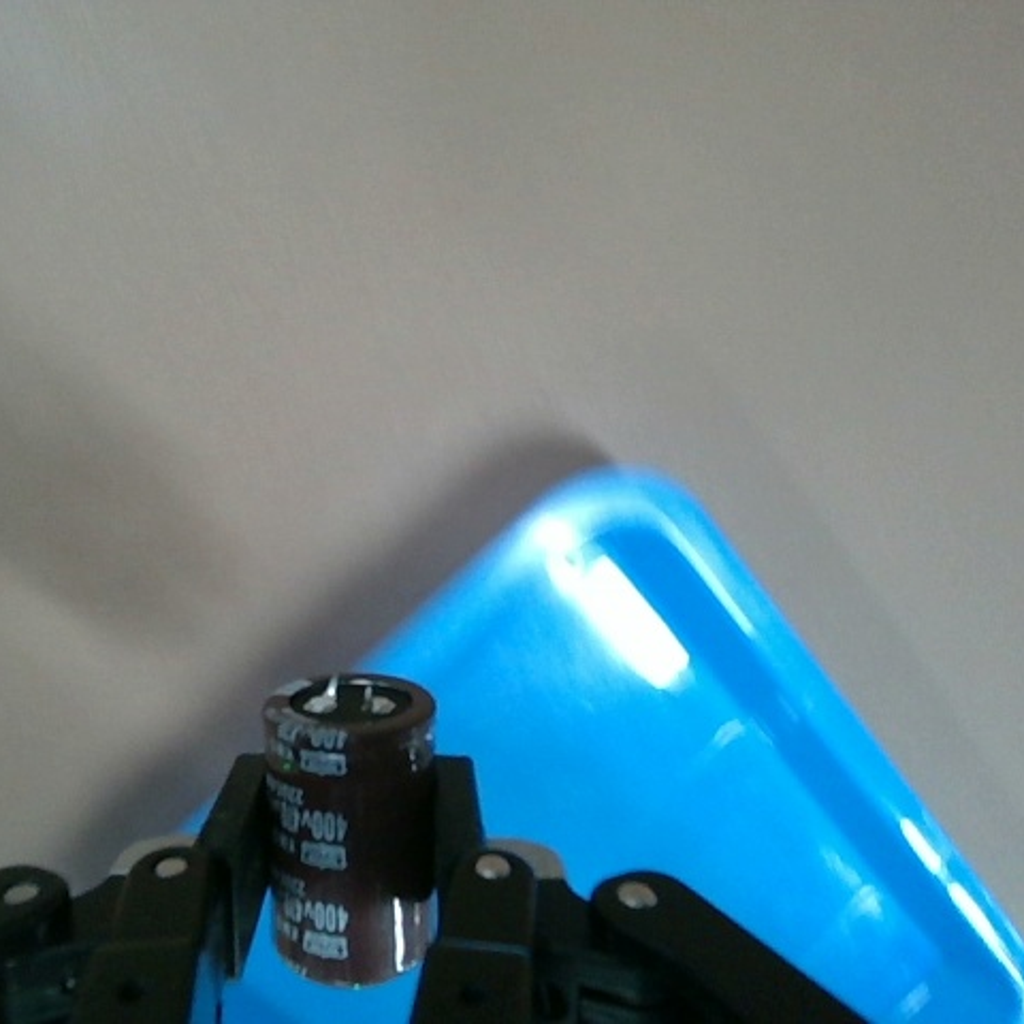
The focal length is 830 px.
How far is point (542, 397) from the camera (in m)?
0.256
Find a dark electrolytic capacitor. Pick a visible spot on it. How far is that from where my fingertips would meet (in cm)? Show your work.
Where the fingertips would meet: pixel (351, 833), depth ~ 16.4 cm
Dark electrolytic capacitor: pixel (346, 737), depth ~ 12.9 cm
Ahead = object depth - fingertip depth = 12.9 - 16.4 = -3.5 cm
Right of the fingertips ~ 0.1 cm
Down from the fingertips ~ -2.8 cm
Straight-line distance = sqrt(ahead**2 + right**2 + down**2) = sqrt((-3.5)**2 + 0.1**2 + (-2.8)**2) = 4.5 cm
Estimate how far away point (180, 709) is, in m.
0.254
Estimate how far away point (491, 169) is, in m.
0.236
